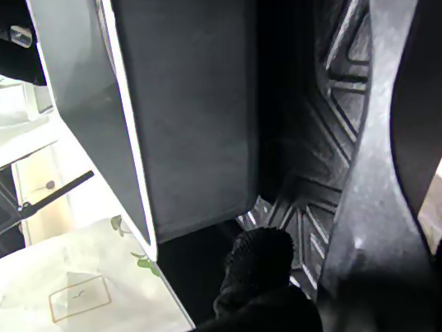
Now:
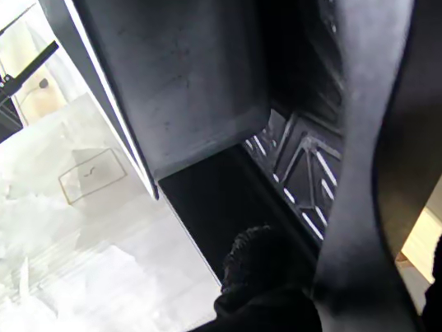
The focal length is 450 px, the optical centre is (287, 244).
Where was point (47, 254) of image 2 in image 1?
out of view
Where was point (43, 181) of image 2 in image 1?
[34, 296]
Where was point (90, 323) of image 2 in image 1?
out of view
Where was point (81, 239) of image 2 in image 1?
out of view
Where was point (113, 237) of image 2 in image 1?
out of view
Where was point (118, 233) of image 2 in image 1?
out of view
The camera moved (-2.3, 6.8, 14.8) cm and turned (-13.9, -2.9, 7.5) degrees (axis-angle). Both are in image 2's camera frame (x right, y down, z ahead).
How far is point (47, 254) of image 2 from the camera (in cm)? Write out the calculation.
Same point in image 1: out of view, so can't triangulate
Estimated depth ≈ 85.2 cm
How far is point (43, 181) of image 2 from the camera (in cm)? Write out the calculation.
Same point in image 1: (34, 296)
Lens distortion: small
Without the rotation = (34, 296) rotated by (13.9, 2.9, -7.5) degrees = (66, 217)
Disparity in y = 217 - 181 = 36 px
Pixels from centre = 217 - 244 = -27 px
Depth = (focal length · move down - pixels from centre · move ahead) / disparity = (450 · 6.8 - (-27) · 14.8) / 36 = (3060 - (-399.6)) / 36 = 3459.6 / 36 = 96.1 cm
